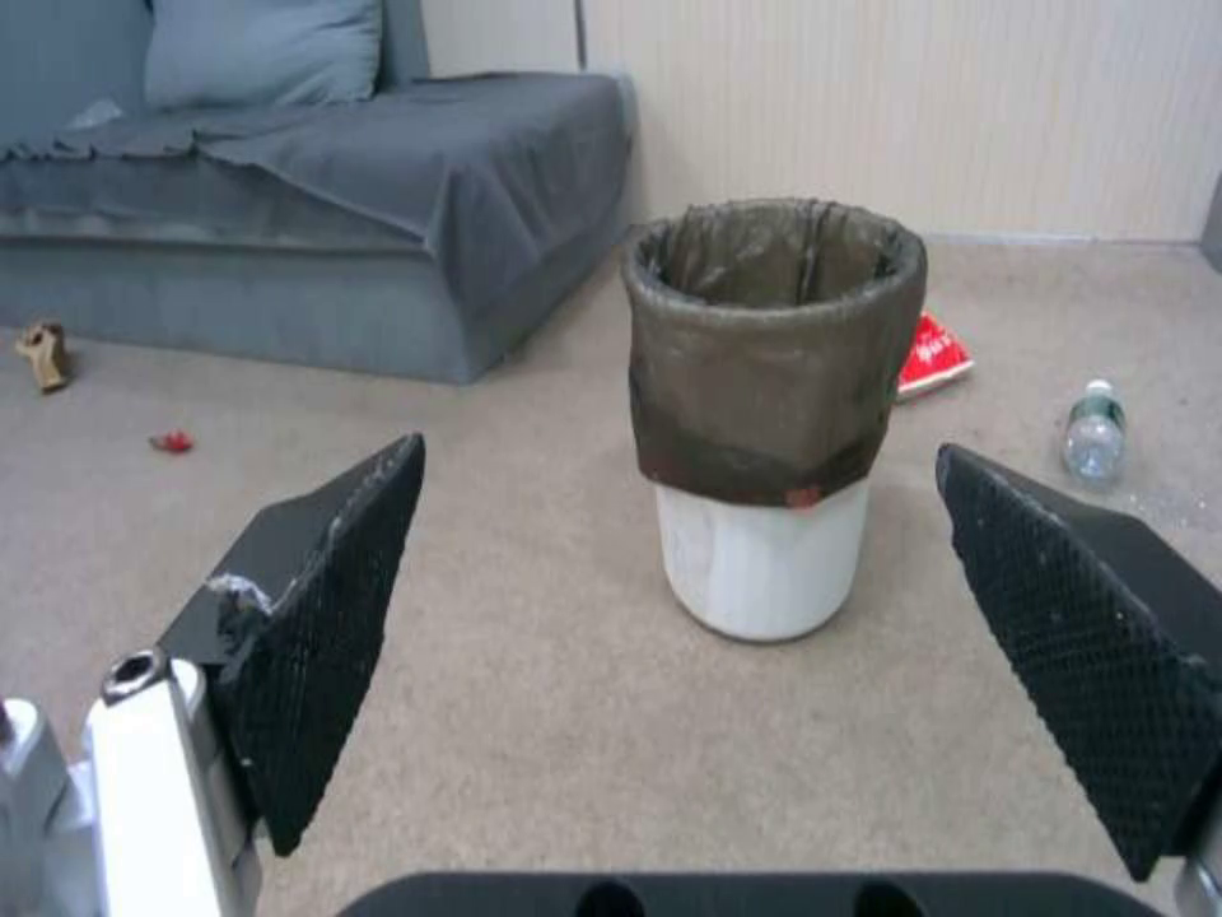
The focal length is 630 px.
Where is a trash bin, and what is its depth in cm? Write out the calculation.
Position in the image: (752, 469)
Edge pixels: (633, 420), (887, 420)
Size in pixels = 887 − 633 = 254 px
Real size ≈ 20.9 cm
Distance = focal length × real size ÷ size in pixels = 630 × 20.9 ÷ 254 = 51.8 cm
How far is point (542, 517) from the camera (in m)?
0.76
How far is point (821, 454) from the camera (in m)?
0.48
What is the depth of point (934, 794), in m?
0.46
